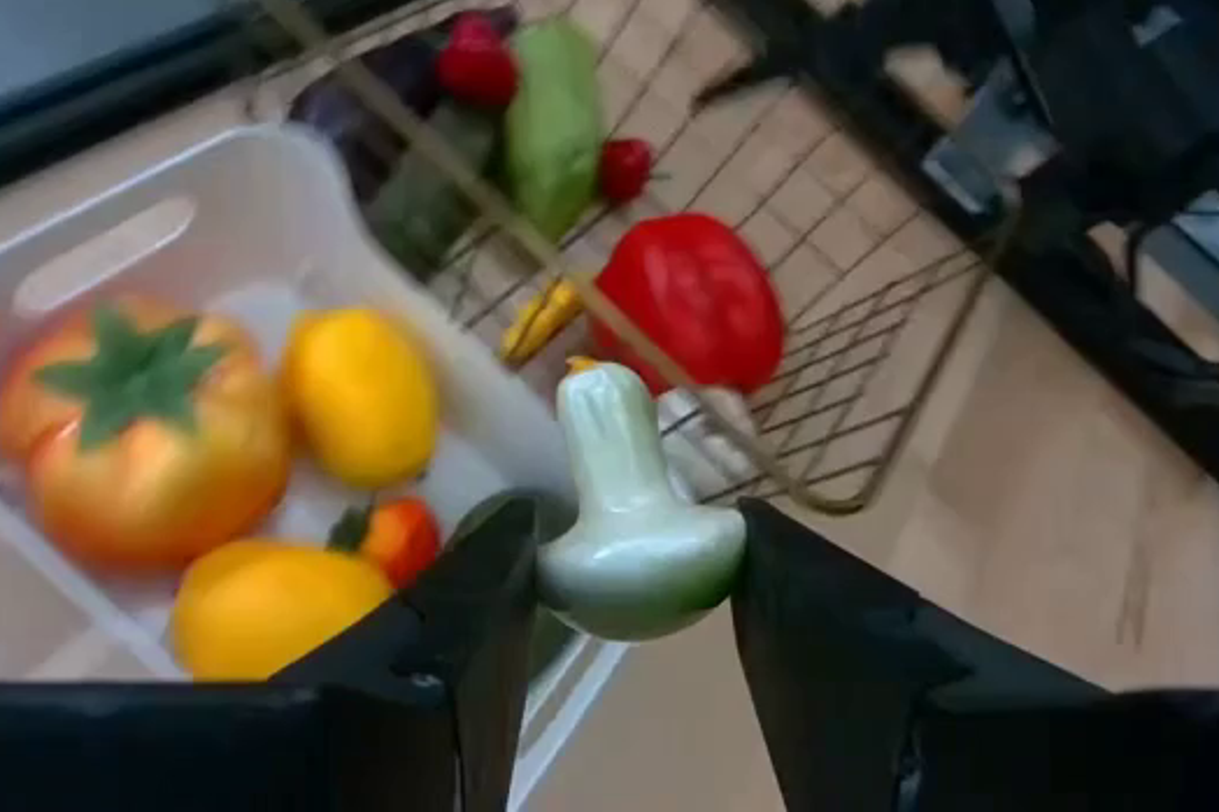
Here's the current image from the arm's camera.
Q1. Between the orange tomato seen at x=138, y=419 and the small red tomato-like fruit seen at x=475, y=66, which one is actually smaller?
A: the small red tomato-like fruit
B: the orange tomato
A1. A: the small red tomato-like fruit

Q2. The small red tomato-like fruit seen at x=475, y=66 is the destination. Which way should the orange tomato seen at x=138, y=419 be pushed: left or right?
A: right
B: left
A2. A: right

Q3. The small red tomato-like fruit seen at x=475, y=66 remains still. In the picture, must the orange tomato seen at x=138, y=419 travel down or up to get to it?
A: up
B: down
A3. A: up

Q4. Is the orange tomato seen at x=138, y=419 at a smaller or larger distance from the camera than the small red tomato-like fruit seen at x=475, y=66? Choose closer or farther.
A: closer
B: farther
A4. A: closer

